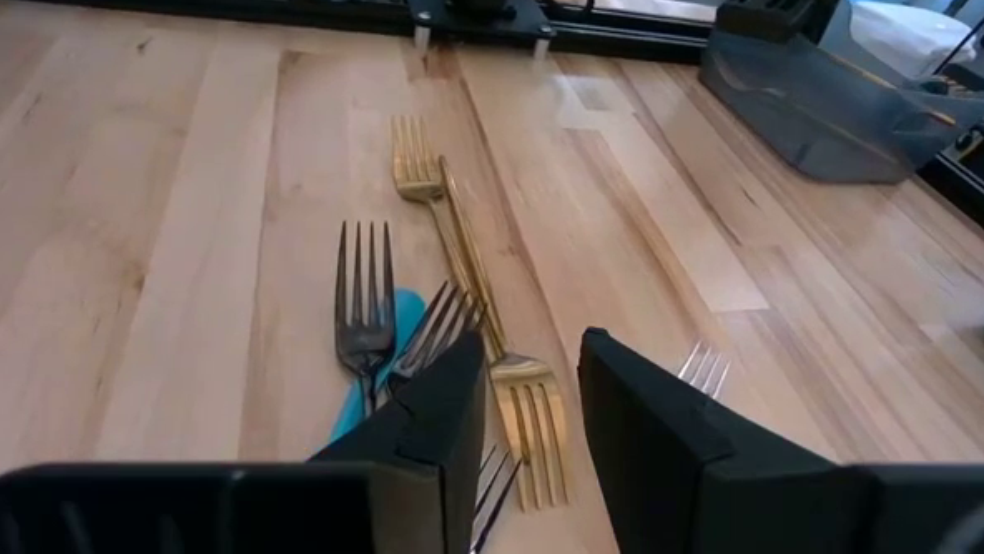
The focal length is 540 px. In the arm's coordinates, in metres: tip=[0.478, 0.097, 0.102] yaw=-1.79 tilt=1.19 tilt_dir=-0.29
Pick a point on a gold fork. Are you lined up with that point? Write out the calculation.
Gold fork: pixel (521, 376)
Spot straight below the gripper: (460, 549)
Gap right in the picture ≈ 0.019 m
Gap up in the picture ≈ 0.061 m
Picture right, in the arm's axes = (cos(yaw), sin(yaw)) = (cos(-1.79), sin(-1.79)) = (-0.217, -0.976)
Picture up, in the arm's axes = (-sin(yaw), cos(yaw)) = (0.976, -0.217)
Move = gap right · picture right + gap up · picture up = 0.019 · (-0.217, -0.976) + 0.061 · (0.976, -0.217) = (0.055, -0.032) m
Target = tip + move = (0.478, 0.097) + (0.055, -0.032) = (0.533, 0.065) m
Distance to move = √(0.055² + (-0.032)²) = 0.064 m
Lined up (within 0.02 m)? 0.064 ≥ 0.02, so no
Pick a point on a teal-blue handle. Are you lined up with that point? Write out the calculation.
Teal-blue handle: pixel (408, 298)
Spot straight below the gripper: (460, 549)
Gap right in the picture ≈ -0.030 m
Gap up in the picture ≈ 0.104 m
Picture right, in the arm's axes = (cos(yaw), sin(yaw)) = (cos(-1.79), sin(-1.79)) = (-0.217, -0.976)
Picture up, in the arm's axes = (-sin(yaw), cos(yaw)) = (0.976, -0.217)
Move = gap right · picture right + gap up · picture up = -0.030 · (-0.217, -0.976) + 0.104 · (0.976, -0.217) = (0.108, 0.007) m
Target = tip + move = (0.478, 0.097) + (0.108, 0.007) = (0.586, 0.104) m
Distance to move = √(0.108² + 0.007²) = 0.108 m
Lined up (within 0.02 m)? 0.108 ≥ 0.02, so no
